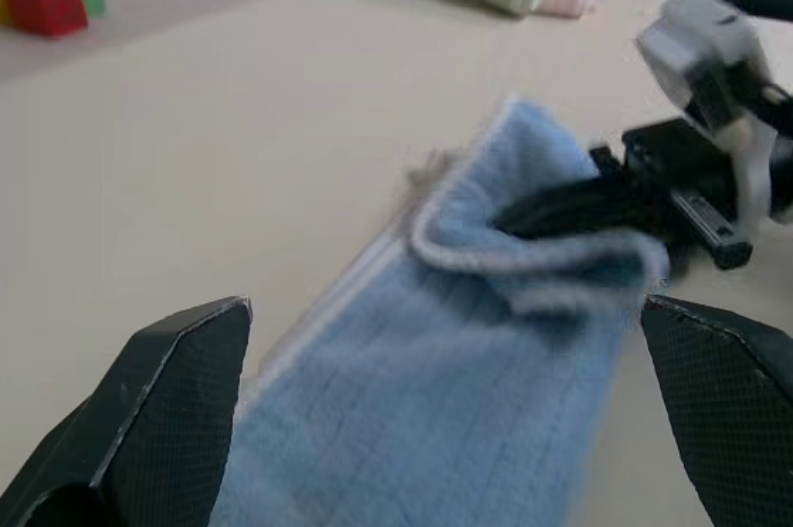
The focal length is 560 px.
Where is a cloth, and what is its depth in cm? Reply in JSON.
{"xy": [409, 449], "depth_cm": 17.3}
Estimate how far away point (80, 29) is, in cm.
46.0
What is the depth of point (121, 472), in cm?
5.9
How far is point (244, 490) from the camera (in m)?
0.161
